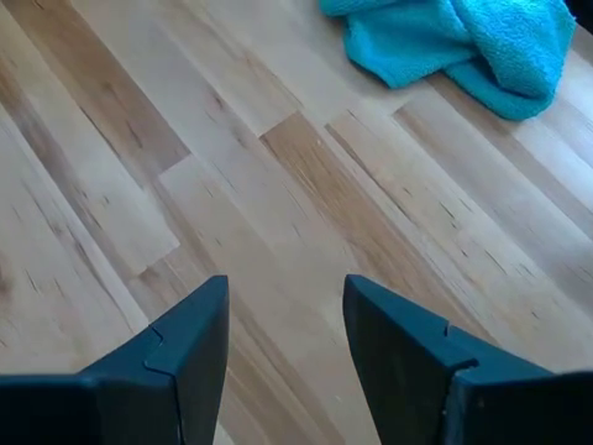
Question: What left/right and up/down correction puts the teal cloth at (x=496, y=41) dead ahead of the jaws (millimeters)?
Answer: 161 mm right; 77 mm up

Question: How far forward of the tool tip is the teal cloth at (x=496, y=41), along the tool axis (millimeters)?
Answer: 214 mm

